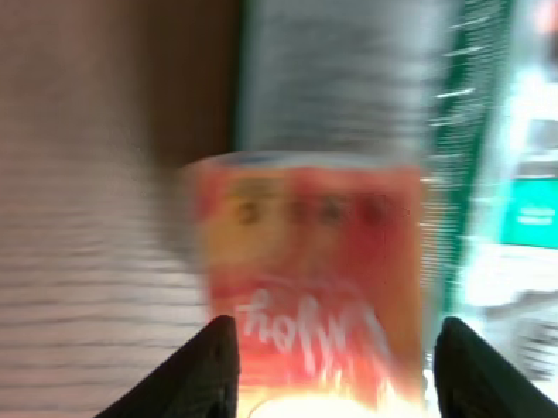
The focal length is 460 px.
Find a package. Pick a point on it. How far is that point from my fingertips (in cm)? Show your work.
Where the fingertips would meet: at (326, 343), depth: about 9.5 cm
Package: at (308, 215), depth: about 9.4 cm
Forward = object depth - fingertip depth = 9.4 - 9.5 = -0.1 cm
Right of the fingertips: about -0.4 cm
Down from the fingertips: about -2.7 cm
Total distance = sqrt(forward^2 + right^2 + down^2) = sqrt((-0.1)^2 + (-0.4)^2 + (-2.7)^2) = 2.7 cm
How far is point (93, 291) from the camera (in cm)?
13.0
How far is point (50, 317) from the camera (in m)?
0.13
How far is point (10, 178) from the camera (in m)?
0.12
